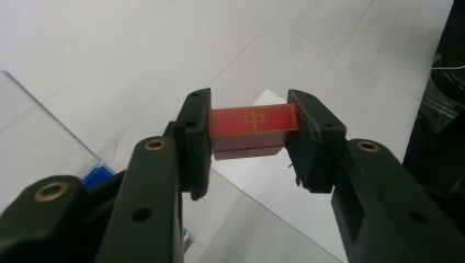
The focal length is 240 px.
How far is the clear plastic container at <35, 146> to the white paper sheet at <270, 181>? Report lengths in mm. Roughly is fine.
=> Close to 198 millimetres.
